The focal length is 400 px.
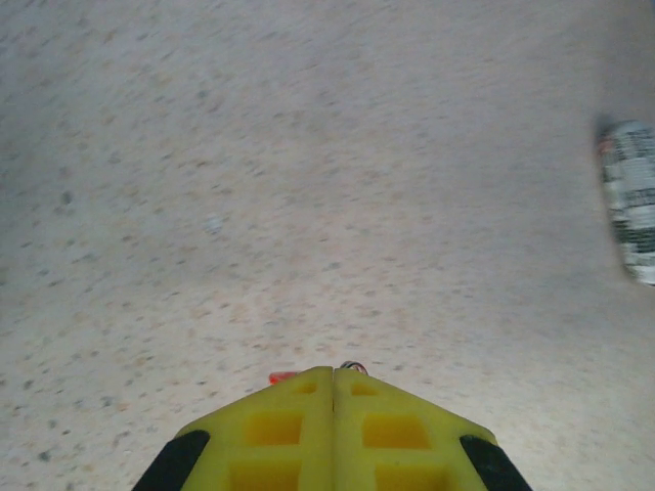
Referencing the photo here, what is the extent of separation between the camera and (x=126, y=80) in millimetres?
194

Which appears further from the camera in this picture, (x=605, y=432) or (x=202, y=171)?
(x=605, y=432)

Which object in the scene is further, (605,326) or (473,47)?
(605,326)

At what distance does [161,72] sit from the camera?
203 millimetres

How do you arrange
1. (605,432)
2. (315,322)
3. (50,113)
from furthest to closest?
(605,432) > (315,322) > (50,113)

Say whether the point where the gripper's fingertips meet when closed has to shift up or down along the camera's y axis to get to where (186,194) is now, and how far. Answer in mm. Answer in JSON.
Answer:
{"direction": "up", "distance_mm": 59}

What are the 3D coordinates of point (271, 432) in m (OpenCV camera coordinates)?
(-0.010, 0.034, 0.073)

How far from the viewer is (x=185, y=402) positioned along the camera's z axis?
7.16 inches

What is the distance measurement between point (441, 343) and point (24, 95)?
0.852 ft

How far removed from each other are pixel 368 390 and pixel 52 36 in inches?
8.29

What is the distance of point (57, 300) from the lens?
16.5 cm

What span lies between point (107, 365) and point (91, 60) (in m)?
0.142

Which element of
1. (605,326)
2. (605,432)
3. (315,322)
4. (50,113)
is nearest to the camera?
(50,113)

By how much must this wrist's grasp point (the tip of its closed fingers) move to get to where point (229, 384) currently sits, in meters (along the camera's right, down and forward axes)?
(-0.049, 0.033, 0.100)

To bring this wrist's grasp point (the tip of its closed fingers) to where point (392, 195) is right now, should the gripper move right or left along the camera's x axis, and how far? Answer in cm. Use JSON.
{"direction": "right", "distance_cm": 4.1}

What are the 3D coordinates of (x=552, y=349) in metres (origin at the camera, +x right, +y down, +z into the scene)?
(0.178, 0.083, 0.313)

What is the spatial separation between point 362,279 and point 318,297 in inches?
1.25

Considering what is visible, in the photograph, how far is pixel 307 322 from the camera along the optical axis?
0.218m

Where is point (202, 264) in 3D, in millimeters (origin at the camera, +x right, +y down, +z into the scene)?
(-62, 10, 196)

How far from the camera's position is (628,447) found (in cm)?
34.0

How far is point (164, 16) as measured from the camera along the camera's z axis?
0.208m

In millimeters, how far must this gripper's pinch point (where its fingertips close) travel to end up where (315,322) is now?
128

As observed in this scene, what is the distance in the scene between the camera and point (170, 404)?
179 mm

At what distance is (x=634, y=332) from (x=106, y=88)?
46.8 centimetres

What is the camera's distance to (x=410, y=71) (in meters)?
0.291

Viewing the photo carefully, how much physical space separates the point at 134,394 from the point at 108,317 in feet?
0.116

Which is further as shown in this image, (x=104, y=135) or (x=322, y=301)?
(x=322, y=301)
